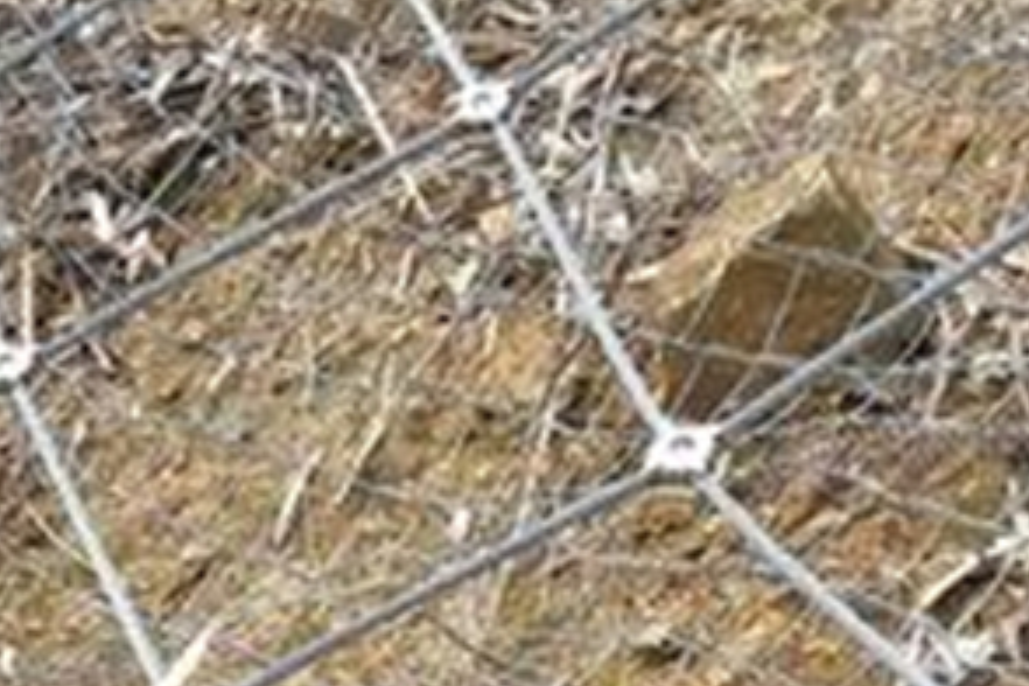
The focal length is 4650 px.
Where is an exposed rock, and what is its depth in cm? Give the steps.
Position in the image: (775, 288)
Endpoints: (652, 362), (880, 229)
Size in the image = sqrt((880 - 652)**2 + (362 - 229)**2) = 264 px
Physical size ~ 12.5 cm
Depth = focal length * physical size / size in the image = 4650 * 12.5 / 264 = 220.2 cm
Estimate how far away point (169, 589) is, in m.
2.32
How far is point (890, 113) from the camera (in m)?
2.35
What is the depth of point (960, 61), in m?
2.35
